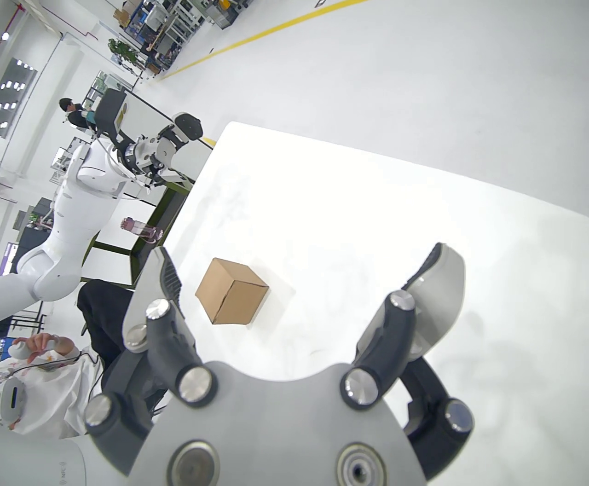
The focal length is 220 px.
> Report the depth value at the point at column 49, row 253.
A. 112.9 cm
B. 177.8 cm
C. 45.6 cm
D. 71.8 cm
C
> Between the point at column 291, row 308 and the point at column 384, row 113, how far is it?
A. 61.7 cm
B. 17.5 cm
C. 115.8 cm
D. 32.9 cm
C
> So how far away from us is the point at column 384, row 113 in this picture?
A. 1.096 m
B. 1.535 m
A
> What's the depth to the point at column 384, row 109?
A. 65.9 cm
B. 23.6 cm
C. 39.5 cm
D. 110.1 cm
D
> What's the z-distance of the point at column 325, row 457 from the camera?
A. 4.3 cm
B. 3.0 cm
A
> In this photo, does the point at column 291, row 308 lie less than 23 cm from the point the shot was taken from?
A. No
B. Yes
A
